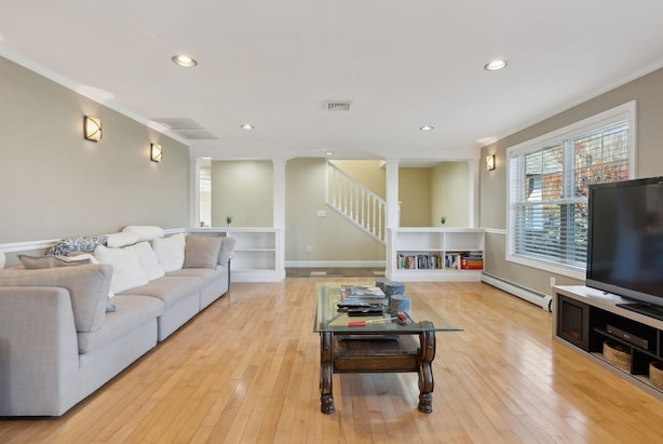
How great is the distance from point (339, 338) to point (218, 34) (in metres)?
2.16

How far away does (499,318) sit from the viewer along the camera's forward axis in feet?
11.7

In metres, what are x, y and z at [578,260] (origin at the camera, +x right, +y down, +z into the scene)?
(2.60, 0.41, 3.42)

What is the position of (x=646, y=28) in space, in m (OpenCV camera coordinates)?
(1.99, -1.22, 2.05)

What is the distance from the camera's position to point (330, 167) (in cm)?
717

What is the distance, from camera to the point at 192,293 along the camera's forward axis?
11.3ft

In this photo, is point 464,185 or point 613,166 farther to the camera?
point 464,185

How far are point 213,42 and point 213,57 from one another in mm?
229

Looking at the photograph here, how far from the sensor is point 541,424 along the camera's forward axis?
1.75 m

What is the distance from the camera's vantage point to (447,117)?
391 centimetres

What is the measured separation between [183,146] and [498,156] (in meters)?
4.98

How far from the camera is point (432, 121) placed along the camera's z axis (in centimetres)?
409

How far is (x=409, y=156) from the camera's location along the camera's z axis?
569 centimetres

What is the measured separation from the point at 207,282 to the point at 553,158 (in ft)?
14.1

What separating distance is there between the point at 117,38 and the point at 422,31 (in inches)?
79.5

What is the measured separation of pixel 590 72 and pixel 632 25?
74 cm

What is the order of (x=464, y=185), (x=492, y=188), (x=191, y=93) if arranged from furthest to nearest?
(x=464, y=185) → (x=492, y=188) → (x=191, y=93)

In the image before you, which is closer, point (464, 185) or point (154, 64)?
point (154, 64)

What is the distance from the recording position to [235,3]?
1.83m

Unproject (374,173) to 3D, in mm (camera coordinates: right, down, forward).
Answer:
(1034, -1175, 7910)

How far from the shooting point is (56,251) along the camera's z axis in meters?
2.71

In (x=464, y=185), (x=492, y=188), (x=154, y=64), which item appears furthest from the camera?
(x=464, y=185)
